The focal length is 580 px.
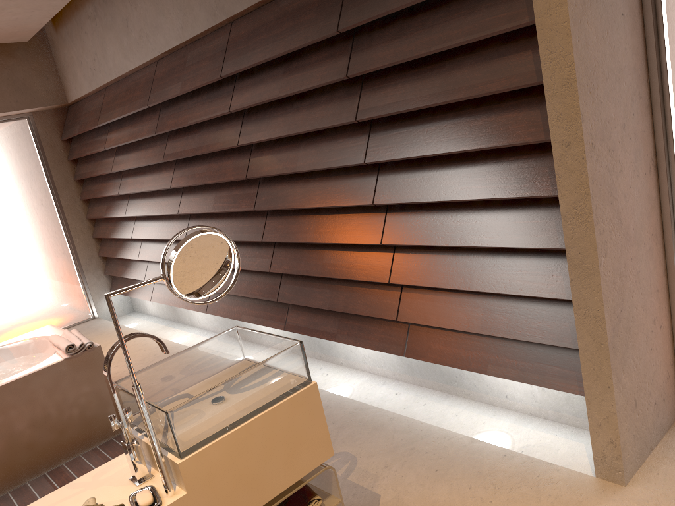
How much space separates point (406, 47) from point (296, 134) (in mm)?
815

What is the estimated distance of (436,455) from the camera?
233cm

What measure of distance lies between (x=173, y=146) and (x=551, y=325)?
279cm

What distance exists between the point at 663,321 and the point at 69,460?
110 inches

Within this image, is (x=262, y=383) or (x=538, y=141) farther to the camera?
(x=538, y=141)

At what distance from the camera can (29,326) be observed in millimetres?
5350

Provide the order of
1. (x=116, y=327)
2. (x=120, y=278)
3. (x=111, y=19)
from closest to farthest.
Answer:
(x=116, y=327) → (x=111, y=19) → (x=120, y=278)

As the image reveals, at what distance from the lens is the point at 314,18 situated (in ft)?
8.64

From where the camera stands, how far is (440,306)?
8.51 ft

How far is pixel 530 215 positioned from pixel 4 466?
104 inches

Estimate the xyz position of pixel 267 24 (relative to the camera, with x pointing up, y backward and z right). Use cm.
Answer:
(115, -295, -35)

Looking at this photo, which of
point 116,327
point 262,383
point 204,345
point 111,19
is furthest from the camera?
point 111,19

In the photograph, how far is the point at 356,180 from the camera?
2.77 meters

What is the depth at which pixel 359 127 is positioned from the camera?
8.80ft

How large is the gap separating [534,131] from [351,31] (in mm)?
1011

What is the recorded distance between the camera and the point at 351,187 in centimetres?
278

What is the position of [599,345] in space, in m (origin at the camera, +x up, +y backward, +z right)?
(-0.29, -1.84, 0.83)

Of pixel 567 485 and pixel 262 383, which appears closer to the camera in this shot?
pixel 262 383

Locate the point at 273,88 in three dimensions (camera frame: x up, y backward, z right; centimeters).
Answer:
(83, -295, -32)

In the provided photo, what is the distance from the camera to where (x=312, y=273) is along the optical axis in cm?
317

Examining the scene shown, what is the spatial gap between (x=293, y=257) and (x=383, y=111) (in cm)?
117

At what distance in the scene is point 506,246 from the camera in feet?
7.19
